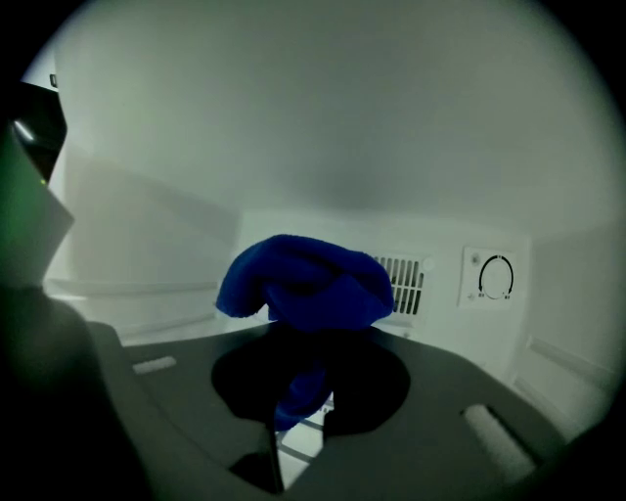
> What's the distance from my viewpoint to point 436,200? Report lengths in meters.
Somewhere near 0.09 meters.
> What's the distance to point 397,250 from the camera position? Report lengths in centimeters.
Roughly 12 centimeters from the viewpoint.
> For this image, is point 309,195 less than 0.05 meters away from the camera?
no
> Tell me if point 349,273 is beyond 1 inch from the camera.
yes
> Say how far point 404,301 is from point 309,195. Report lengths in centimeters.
Straight line: 12 centimeters.
